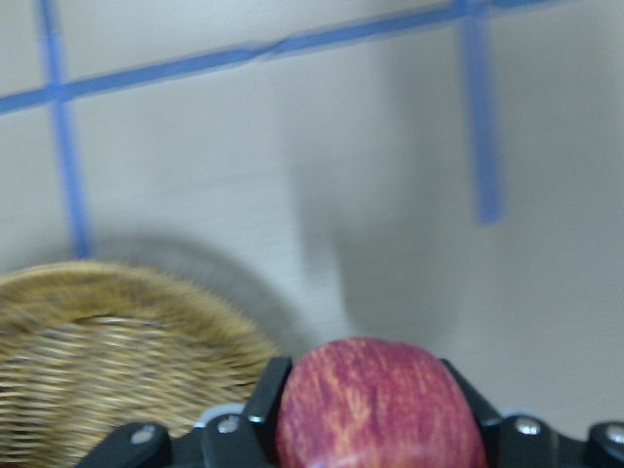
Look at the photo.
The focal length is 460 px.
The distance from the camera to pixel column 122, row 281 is 236 mm.
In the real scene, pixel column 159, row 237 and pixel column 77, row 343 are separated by 74 mm, point to point.
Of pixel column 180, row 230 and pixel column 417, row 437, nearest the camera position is pixel column 417, row 437.
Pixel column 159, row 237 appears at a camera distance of 256 mm.
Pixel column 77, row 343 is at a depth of 253 mm.
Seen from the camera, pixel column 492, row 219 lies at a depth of 249 mm.
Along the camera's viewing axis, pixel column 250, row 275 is 254 mm out.
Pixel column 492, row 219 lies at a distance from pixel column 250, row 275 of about 137 mm.
